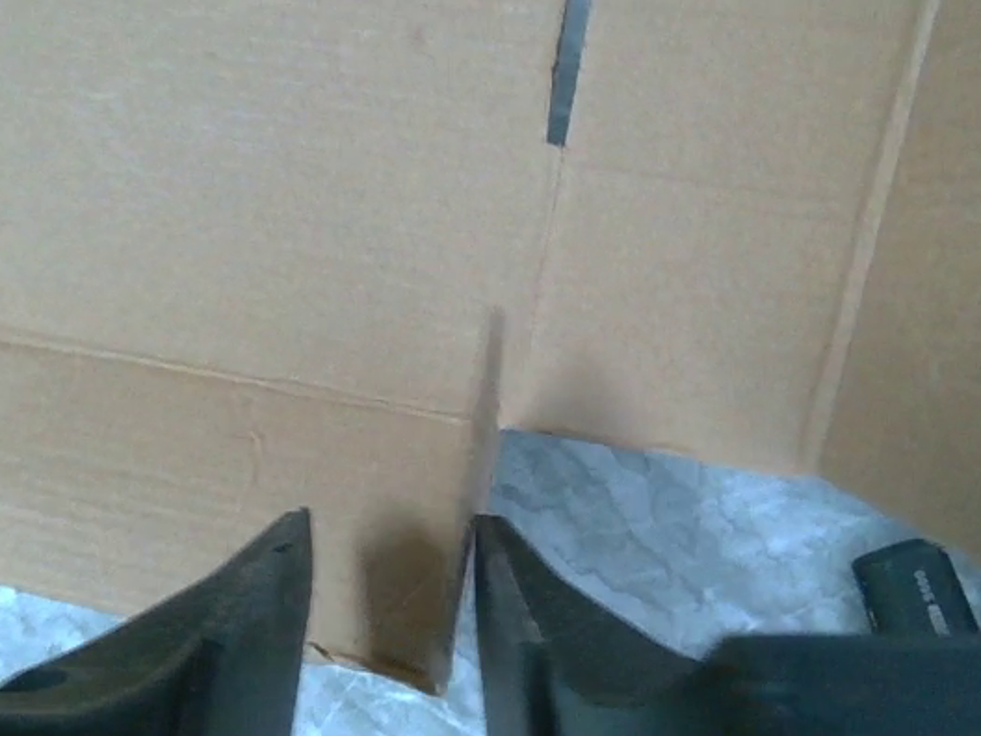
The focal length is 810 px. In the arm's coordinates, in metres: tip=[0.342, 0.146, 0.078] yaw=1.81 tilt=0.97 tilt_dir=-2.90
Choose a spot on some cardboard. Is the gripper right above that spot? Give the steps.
Cardboard: at (112, 272)
Spot straight below the gripper: (398, 532)
Offset right in the image ≈ -0.070 m
Offset up in the image ≈ 0.062 m
Image right, in the arm's axes = (cos(yaw), sin(yaw)) = (cos(1.81), sin(1.81)) = (-0.237, 0.972)
Image up, in the arm's axes = (-sin(yaw), cos(yaw)) = (-0.972, -0.237)
Move = offset right × image right + offset up × image up = -0.070 × (-0.237, 0.972) + 0.062 × (-0.972, -0.237) = (-0.044, -0.083) m
Goal = tip + move = (0.342, 0.146) + (-0.044, -0.083) = (0.298, 0.063) m
Length of the move = √((-0.044)² + (-0.083)²) = 0.094 m
Lined up (within 0.02 m)? 0.094 ≥ 0.02, so no
